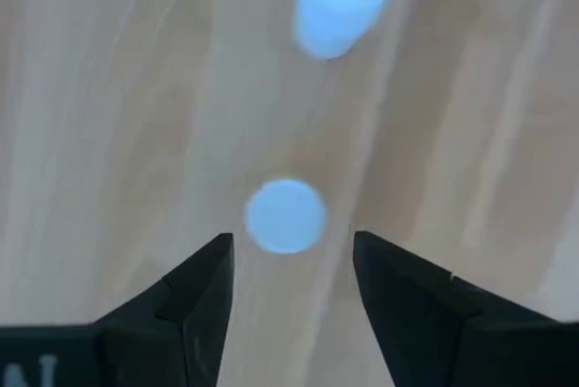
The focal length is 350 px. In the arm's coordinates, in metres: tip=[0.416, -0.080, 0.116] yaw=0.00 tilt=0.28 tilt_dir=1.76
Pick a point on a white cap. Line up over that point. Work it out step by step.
White cap: at (333, 22)
Spot straight below the gripper: (294, 239)
Offset right in the picture ≈ 0.013 m
Offset up in the picture ≈ 0.077 m
Picture right, in the arm's axes = (cos(yaw), sin(yaw)) = (cos(0.00), sin(0.00)) = (1.000, 0.000)
Picture up, in the arm's axes = (-sin(yaw), cos(yaw)) = (0.000, 1.000)
Move = offset right × picture right + offset up × picture up = 0.013 × (1.000, 0.000) + 0.077 × (0.000, 1.000) = (0.013, 0.077) m
New position = tip + move = (0.416, -0.080) + (0.013, 0.077) = (0.429, -0.003) m
Length of the move = √(0.013² + 0.077²) = 0.078 m
Lined up before moving (within 0.02 m)? 0.078 ≥ 0.02, so no
